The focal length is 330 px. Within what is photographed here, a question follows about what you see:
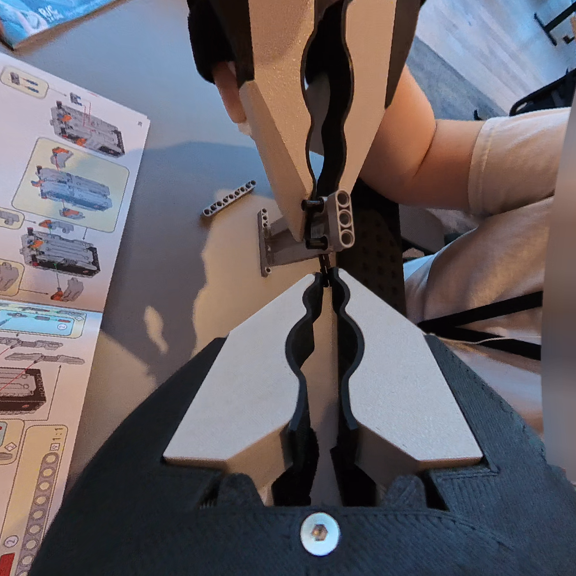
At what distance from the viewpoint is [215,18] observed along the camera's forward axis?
136 mm

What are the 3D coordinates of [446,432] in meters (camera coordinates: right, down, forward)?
(0.033, 0.030, 0.064)

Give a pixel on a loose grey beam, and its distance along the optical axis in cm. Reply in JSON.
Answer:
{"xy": [229, 199], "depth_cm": 33.6}

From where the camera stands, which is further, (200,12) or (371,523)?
(200,12)

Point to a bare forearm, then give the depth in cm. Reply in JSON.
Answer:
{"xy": [405, 148], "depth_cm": 35.0}

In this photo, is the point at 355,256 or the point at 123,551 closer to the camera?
the point at 123,551

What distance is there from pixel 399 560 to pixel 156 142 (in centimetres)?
35.2

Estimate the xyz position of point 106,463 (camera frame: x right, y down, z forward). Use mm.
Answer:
(-34, 34, 68)

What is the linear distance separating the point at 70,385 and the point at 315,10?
0.246 m

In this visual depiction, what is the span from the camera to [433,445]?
0.061 meters

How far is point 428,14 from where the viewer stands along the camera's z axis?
91.96 inches

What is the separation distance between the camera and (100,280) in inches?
10.43

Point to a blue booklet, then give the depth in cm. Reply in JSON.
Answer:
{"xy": [42, 3], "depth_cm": 30.8}

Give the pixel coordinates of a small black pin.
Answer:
(323,270)

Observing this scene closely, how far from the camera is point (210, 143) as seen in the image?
1.157ft

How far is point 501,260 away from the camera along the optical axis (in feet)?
1.097

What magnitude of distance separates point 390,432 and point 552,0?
664.7 cm

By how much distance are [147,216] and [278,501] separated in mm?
271

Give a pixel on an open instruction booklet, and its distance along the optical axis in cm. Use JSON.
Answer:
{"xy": [42, 208], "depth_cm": 26.4}

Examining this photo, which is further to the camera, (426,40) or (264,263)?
(426,40)

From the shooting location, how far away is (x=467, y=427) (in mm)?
64

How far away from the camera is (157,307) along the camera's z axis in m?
0.285
